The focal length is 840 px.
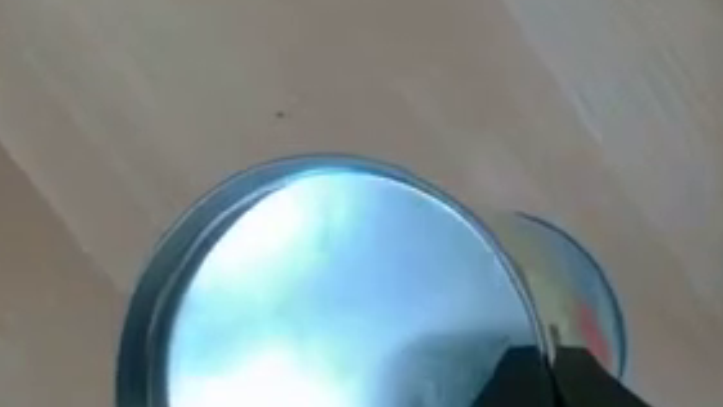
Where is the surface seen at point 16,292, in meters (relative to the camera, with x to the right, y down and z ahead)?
(-0.137, 0.036, 0.353)

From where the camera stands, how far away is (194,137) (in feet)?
0.709

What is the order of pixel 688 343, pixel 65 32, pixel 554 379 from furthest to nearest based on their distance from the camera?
1. pixel 688 343
2. pixel 65 32
3. pixel 554 379

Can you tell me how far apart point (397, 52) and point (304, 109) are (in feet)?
0.093

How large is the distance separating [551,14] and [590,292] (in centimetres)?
7.7

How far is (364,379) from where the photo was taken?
0.109 metres

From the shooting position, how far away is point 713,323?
0.233 metres

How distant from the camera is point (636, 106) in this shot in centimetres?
22.9

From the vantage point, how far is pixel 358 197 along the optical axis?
0.110m

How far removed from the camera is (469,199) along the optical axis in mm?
224

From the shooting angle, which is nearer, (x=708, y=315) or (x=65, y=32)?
(x=65, y=32)

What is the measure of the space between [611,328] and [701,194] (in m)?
0.046

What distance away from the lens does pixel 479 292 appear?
0.356 ft

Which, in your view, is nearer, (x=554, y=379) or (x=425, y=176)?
(x=554, y=379)

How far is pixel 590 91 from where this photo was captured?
22.8 cm

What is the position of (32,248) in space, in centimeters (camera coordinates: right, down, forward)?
(-13.1, 1.9, 35.3)

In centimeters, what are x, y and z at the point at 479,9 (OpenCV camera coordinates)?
(3.2, -5.1, 22.4)

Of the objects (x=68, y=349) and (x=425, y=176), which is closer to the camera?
(x=425, y=176)

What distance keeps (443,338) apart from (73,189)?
27.8cm

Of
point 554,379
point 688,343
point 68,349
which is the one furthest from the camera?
point 68,349

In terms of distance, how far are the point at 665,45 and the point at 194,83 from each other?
0.127 meters

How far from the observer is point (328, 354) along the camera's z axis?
110 mm

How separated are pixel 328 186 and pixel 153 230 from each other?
11.6 centimetres
